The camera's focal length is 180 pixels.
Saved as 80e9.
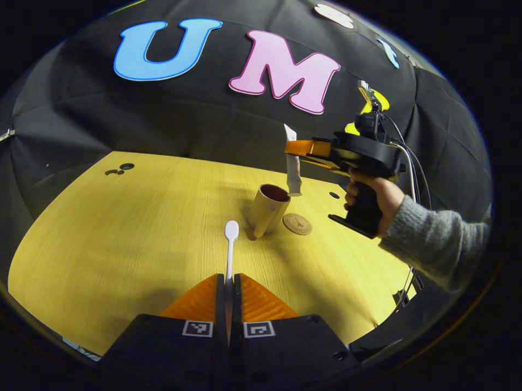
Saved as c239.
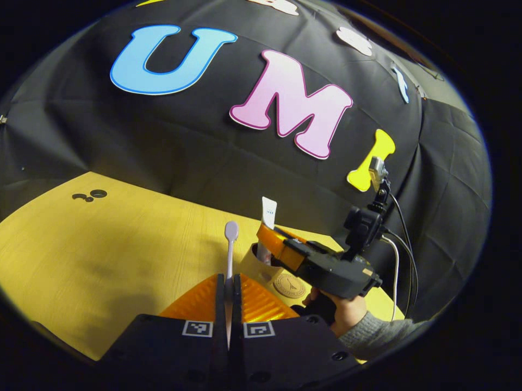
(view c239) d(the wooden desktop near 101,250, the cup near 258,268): 28.7 centimetres
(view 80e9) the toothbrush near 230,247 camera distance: 15.8 centimetres
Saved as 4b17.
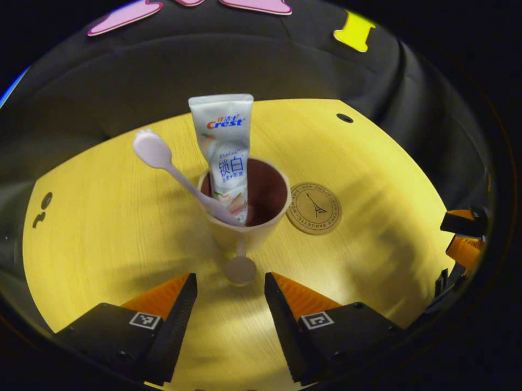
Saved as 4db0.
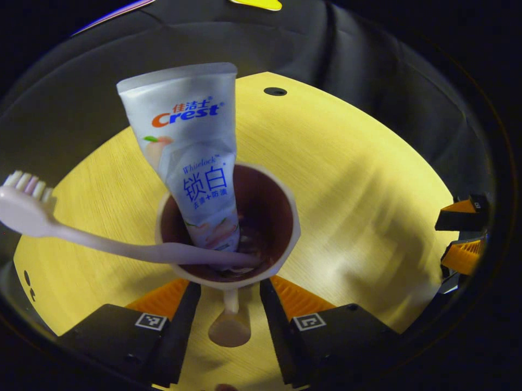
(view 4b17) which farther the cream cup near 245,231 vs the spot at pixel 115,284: the spot at pixel 115,284
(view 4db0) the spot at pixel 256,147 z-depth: 23.2 centimetres
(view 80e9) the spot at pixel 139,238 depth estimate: 26.6 centimetres
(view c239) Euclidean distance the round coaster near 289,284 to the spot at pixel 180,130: 51.6 centimetres
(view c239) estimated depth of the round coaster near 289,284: 35.2 centimetres
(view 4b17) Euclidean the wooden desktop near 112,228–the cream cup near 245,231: 21.3 centimetres
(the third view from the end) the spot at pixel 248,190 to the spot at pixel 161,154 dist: 30.3 centimetres
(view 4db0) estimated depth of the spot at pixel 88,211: 15.8 centimetres
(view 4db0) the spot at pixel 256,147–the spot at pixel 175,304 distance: 22.1 centimetres
